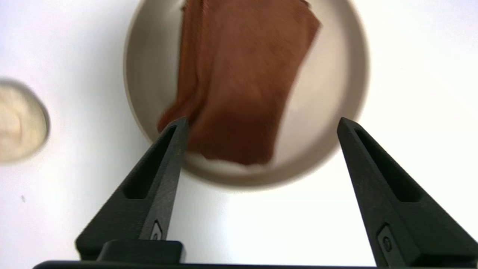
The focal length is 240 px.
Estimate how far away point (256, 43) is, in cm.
20.4
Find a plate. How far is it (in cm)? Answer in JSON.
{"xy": [329, 88], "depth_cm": 23.9}
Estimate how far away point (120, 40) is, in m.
0.24
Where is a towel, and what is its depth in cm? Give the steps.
Pixel: (248, 36)
Edge pixels: (179, 62), (291, 87)
Size in the image = √((291 − 179)² + (87 − 62)²) = 115 px
Actual size ≈ 10.4 cm
Depth = focal length × actual size / size in the image = 240 × 10.4 / 115 = 21.7 cm
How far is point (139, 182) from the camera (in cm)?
9.0
